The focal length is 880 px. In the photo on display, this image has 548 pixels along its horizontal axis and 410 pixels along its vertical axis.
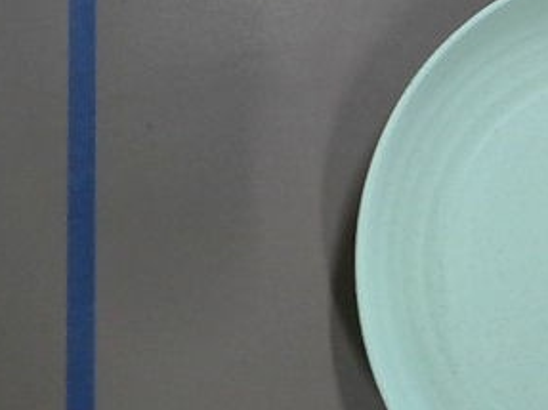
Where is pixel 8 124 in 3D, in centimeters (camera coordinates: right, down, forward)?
(-9.9, -3.0, 32.6)

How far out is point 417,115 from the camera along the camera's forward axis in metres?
0.327

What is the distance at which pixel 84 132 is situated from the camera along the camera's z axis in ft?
1.082

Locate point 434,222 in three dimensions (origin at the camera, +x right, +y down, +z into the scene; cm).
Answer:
(6.1, 0.6, 33.8)

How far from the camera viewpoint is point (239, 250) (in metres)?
0.335

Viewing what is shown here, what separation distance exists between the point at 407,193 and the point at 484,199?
0.033 meters

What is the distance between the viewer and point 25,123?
32.7 centimetres

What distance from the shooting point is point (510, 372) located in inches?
13.38

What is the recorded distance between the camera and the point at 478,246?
0.343 metres

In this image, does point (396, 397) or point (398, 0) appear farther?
point (398, 0)

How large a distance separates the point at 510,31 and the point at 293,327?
0.140 metres

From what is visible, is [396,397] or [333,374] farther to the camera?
[333,374]

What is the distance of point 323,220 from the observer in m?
0.340

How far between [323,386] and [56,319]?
0.335 ft

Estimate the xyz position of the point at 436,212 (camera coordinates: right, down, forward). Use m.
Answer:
(0.062, 0.003, 0.339)

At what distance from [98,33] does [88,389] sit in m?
0.133

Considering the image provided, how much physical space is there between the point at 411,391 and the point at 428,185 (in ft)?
0.249

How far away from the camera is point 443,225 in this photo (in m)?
0.340

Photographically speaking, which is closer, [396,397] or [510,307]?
[396,397]

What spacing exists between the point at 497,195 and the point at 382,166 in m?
0.054

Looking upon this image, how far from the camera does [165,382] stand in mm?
328
